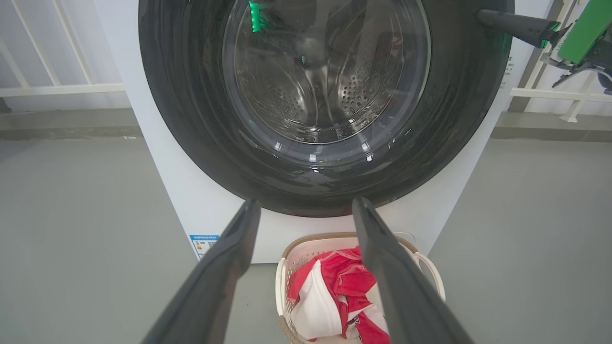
the spot at (525, 328) vs the spot at (494, 244) nearer camera - The spot at (525, 328)
viewer distance to the spot at (384, 181) - 435 mm
the spot at (47, 131) camera range - 977 mm
the spot at (476, 280) range from camera - 656 mm
distance between the spot at (476, 280) and the spot at (384, 181) - 499 mm
the spot at (533, 327) vs the spot at (496, 216) closest - The spot at (533, 327)
direct distance the spot at (533, 327)–the spot at (47, 131) - 1871 mm
spatial distance the spot at (525, 328) to the spot at (494, 244) - 280 mm
